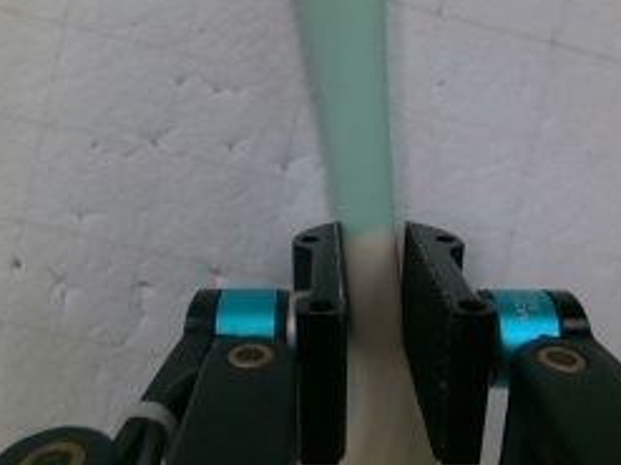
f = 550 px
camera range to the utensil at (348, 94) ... 108 millimeters
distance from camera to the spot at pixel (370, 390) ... 95 millimeters
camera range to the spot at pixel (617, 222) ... 113 millimeters
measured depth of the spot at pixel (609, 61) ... 112 millimeters
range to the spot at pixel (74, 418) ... 110 millimeters
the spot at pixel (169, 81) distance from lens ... 109 millimeters
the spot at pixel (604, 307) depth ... 113 millimeters
